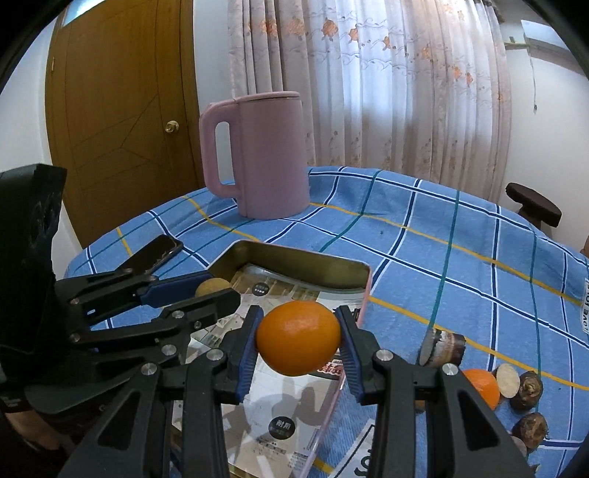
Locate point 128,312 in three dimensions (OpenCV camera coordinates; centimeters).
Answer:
(-20.2, 8.5, 21.0)

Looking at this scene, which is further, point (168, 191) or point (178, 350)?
point (168, 191)

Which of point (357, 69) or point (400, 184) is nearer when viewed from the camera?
point (400, 184)

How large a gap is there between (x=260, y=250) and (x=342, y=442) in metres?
0.20

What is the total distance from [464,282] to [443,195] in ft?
0.52

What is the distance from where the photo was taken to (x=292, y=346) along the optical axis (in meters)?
0.08

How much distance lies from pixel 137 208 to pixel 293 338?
1.09m

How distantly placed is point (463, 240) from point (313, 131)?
2.733 feet

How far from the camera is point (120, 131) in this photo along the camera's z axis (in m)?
0.68

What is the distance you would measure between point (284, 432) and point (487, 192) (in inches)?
91.69

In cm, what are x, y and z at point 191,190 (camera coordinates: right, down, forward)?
(-49.4, -24.0, 99.6)

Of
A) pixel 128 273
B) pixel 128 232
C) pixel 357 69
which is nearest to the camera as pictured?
pixel 128 273

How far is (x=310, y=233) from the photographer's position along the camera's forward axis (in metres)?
0.33

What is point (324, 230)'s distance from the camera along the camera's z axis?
337 mm

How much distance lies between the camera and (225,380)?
64mm

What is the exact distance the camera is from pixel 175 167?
35.52 inches

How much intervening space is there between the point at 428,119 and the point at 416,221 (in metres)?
1.13

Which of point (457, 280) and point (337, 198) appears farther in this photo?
point (337, 198)

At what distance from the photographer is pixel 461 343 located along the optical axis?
125 millimetres

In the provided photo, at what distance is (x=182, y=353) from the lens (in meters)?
0.08

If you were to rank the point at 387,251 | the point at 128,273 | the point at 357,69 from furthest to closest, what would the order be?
1. the point at 357,69
2. the point at 387,251
3. the point at 128,273

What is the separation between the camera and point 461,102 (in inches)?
40.36

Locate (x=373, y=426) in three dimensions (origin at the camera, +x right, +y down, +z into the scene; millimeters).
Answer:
(55, 130, 110)
